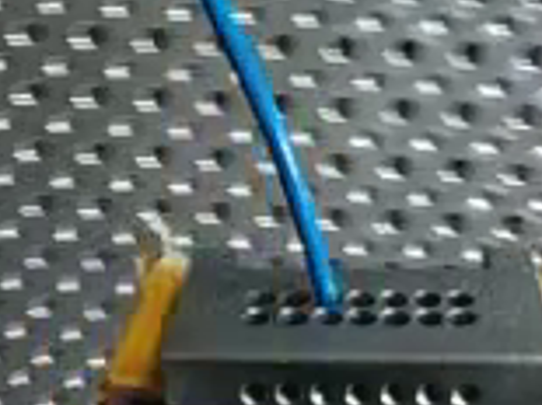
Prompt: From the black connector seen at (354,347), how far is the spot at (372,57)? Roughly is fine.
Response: It's about 23 cm.

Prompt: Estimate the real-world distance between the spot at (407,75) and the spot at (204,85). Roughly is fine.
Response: That's roughly 7 cm.

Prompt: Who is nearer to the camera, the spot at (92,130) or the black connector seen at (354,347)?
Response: The black connector seen at (354,347) is the nearer one.

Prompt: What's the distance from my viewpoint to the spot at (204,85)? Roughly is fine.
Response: Close to 34 cm.

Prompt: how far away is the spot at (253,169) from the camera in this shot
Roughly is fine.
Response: I'd say 35 cm.

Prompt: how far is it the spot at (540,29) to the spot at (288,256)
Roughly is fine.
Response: Around 11 cm, point to point.

